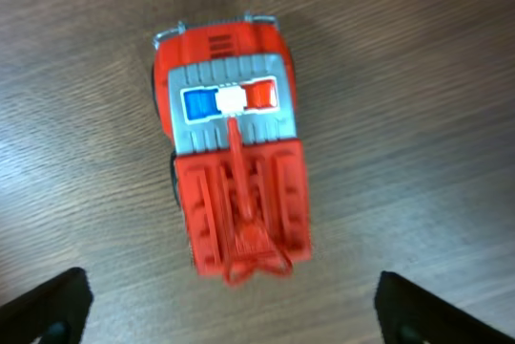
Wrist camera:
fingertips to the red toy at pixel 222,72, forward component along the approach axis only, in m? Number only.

0.031

